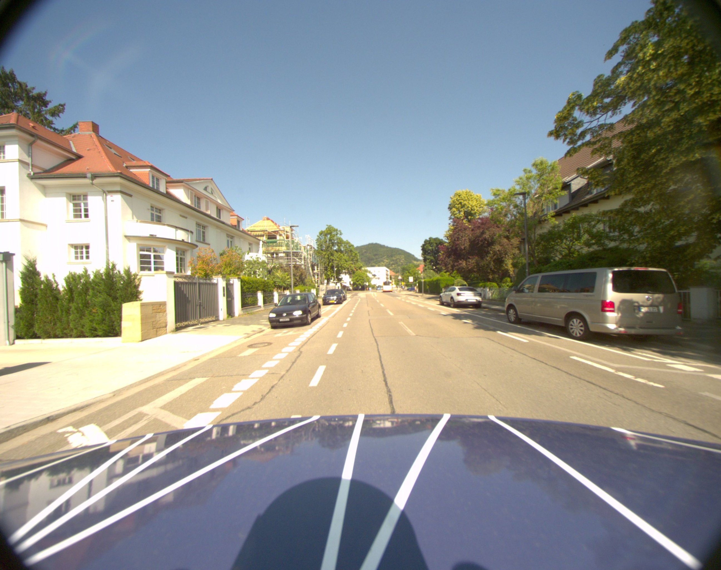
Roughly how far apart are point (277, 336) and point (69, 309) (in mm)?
6860

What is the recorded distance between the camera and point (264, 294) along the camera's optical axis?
18768mm

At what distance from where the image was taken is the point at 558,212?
2052cm

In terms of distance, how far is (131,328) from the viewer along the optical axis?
8090 millimetres

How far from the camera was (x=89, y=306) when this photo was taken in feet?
28.3

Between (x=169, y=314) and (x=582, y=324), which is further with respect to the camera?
(x=169, y=314)

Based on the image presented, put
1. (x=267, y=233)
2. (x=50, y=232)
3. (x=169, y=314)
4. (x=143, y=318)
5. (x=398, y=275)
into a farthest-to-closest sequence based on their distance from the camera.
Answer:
(x=398, y=275)
(x=267, y=233)
(x=50, y=232)
(x=169, y=314)
(x=143, y=318)

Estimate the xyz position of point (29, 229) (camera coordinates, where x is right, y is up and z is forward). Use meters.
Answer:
(-18.52, 3.26, 14.12)

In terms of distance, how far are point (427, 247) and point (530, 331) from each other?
50850 millimetres

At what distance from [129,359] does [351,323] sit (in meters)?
7.51

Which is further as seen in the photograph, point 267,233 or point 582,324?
point 267,233

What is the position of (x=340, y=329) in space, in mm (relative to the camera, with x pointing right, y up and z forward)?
(-887, -1678, 10212)

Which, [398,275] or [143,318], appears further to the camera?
[398,275]

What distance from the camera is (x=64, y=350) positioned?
7.96 meters

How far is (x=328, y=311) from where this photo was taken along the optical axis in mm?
18275

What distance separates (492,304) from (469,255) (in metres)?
8.43

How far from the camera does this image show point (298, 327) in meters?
11.5

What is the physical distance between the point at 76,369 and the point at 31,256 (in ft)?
48.5

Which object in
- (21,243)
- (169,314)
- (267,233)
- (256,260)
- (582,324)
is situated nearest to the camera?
(582,324)

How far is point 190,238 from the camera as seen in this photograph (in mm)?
18506

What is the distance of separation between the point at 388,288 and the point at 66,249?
189ft

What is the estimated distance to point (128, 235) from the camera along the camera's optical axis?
15213mm

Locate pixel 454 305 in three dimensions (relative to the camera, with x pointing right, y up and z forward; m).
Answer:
(6.07, -1.14, 16.62)
